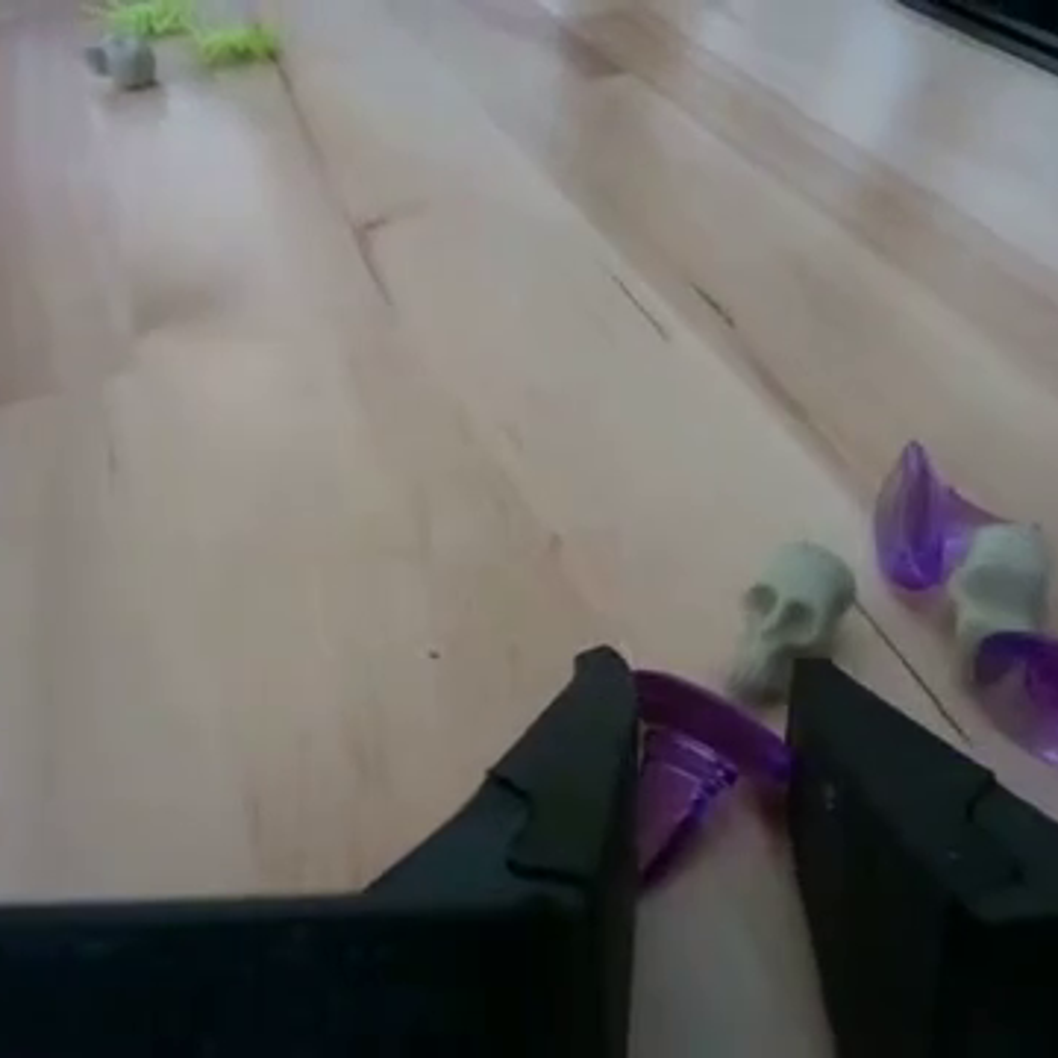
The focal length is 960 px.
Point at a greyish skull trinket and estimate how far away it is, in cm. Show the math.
Location: (797, 606)
Endpoints: (744, 607), (833, 646)
Apparent size = √((833 − 744)² + (646 − 607)²) = 97 px
Physical size ≈ 1.2 cm
Depth = focal length × physical size / apparent size = 960 × 1.2 / 97 = 11.9 cm
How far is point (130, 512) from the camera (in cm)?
13.8
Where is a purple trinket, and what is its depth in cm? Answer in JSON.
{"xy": [689, 768], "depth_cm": 10.5}
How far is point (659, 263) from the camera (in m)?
0.182
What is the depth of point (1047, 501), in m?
0.136
